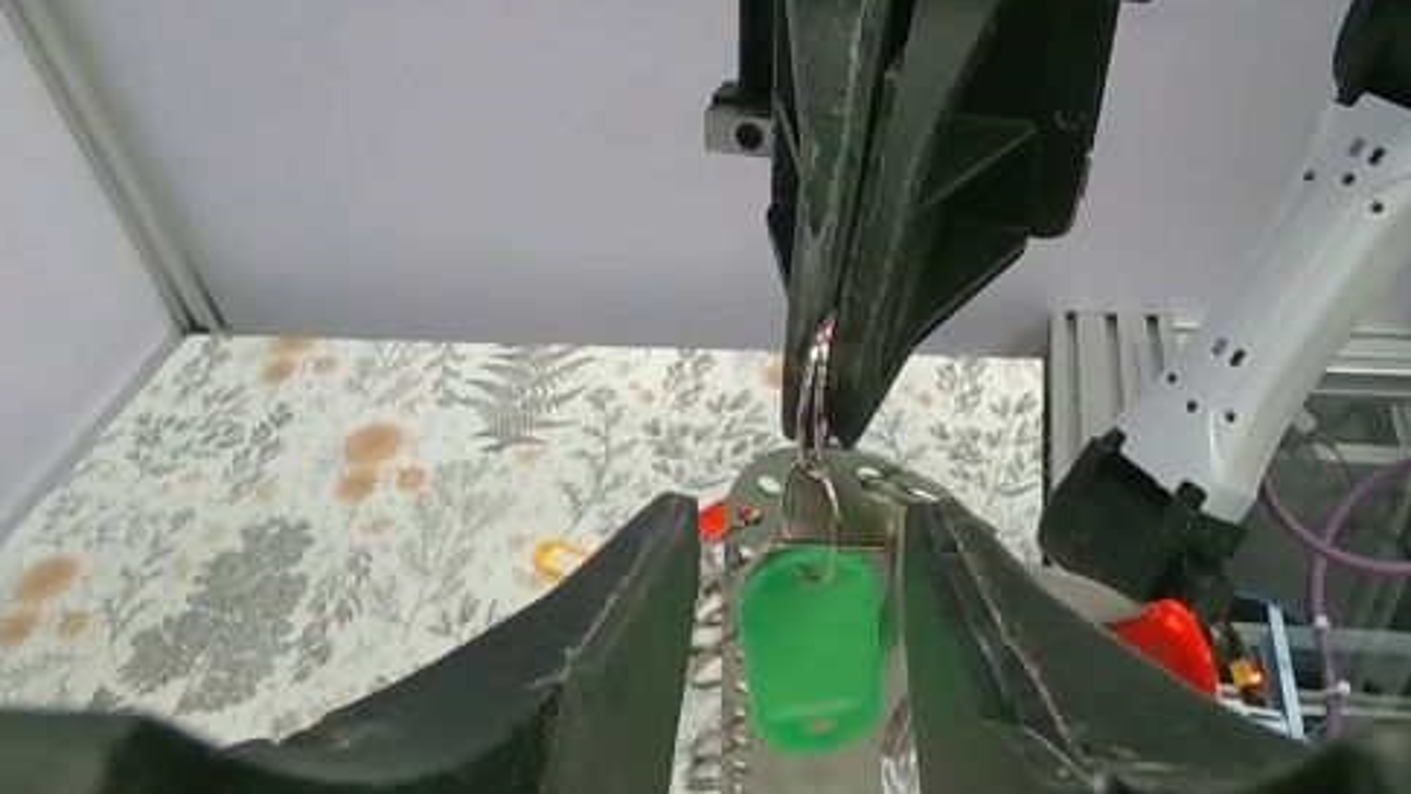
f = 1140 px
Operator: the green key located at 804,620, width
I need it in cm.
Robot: 2.0 cm
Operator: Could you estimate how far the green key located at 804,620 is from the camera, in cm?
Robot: 16.6 cm
